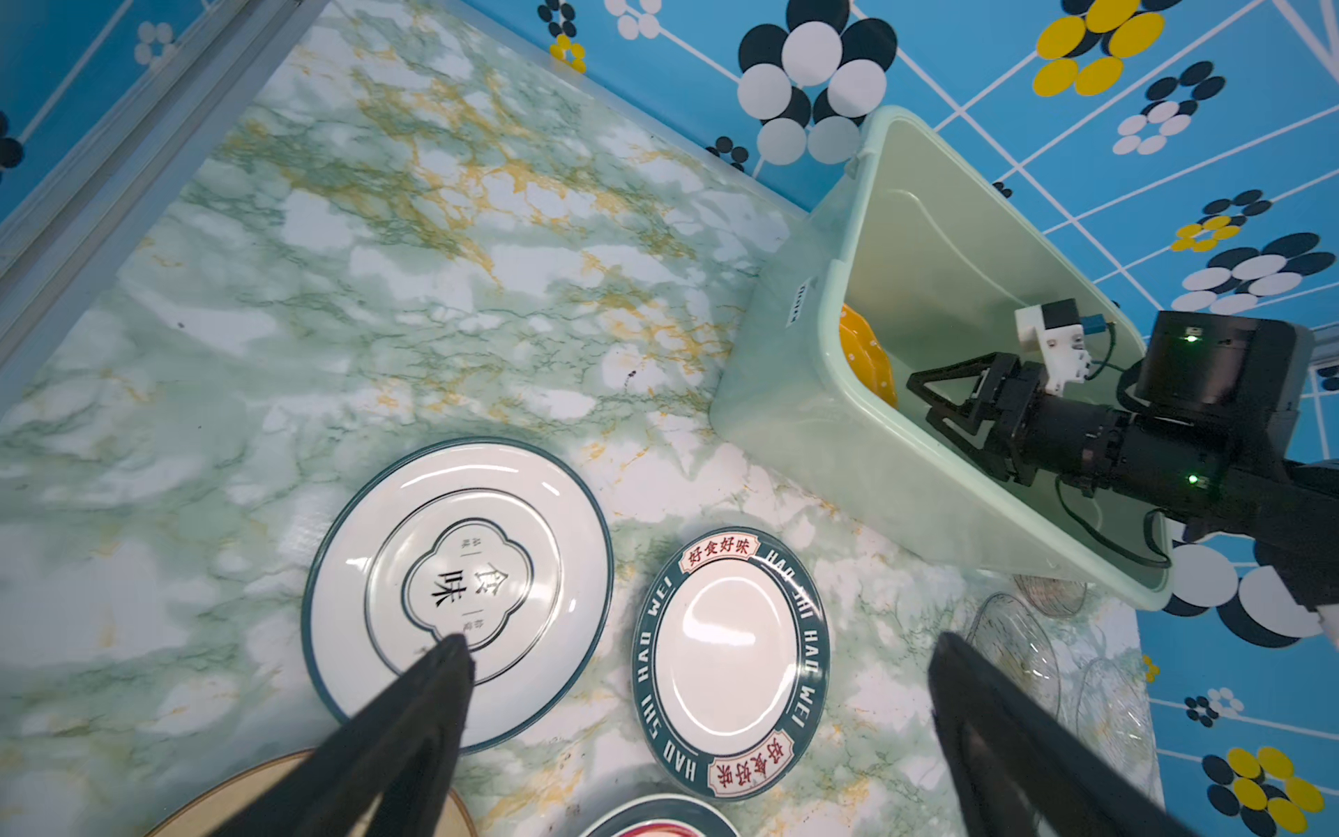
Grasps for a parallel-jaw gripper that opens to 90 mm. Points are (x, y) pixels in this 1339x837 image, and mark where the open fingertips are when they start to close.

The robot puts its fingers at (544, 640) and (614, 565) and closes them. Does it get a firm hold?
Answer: No

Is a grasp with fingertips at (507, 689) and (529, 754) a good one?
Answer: Yes

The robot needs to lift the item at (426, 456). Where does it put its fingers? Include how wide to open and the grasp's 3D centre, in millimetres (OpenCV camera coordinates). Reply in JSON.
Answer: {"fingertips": [[538, 584], [621, 617]], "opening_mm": 68, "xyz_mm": [-82, 144, 347]}

